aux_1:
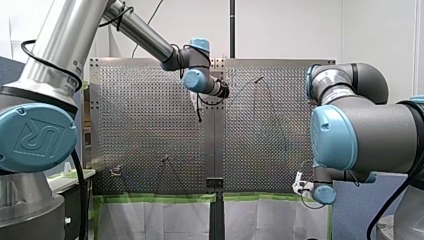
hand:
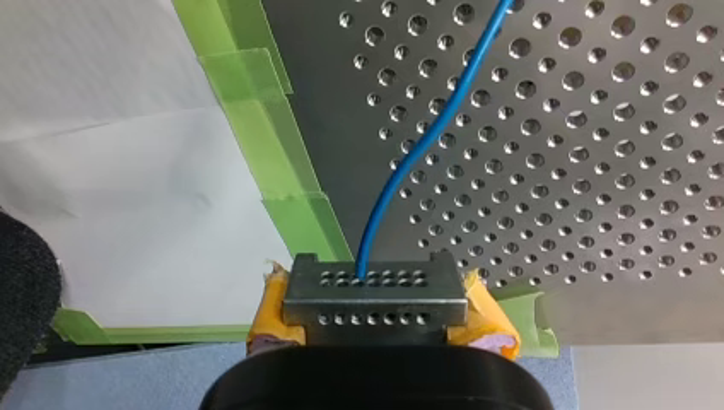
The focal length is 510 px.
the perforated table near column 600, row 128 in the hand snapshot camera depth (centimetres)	24
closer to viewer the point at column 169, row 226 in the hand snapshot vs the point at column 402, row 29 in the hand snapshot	point at column 402, row 29 in the hand snapshot
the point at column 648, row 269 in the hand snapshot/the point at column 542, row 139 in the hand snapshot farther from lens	point at column 648, row 269 in the hand snapshot
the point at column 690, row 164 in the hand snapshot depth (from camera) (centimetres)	25
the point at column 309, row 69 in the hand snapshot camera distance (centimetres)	25
